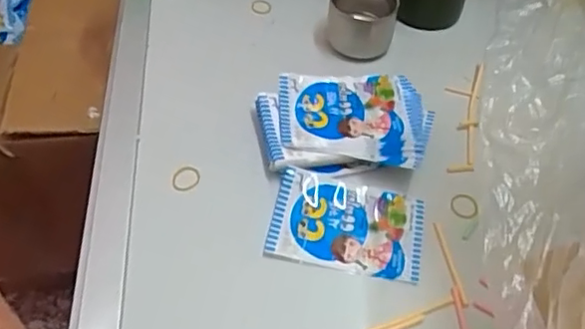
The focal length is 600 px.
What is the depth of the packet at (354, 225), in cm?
41.0
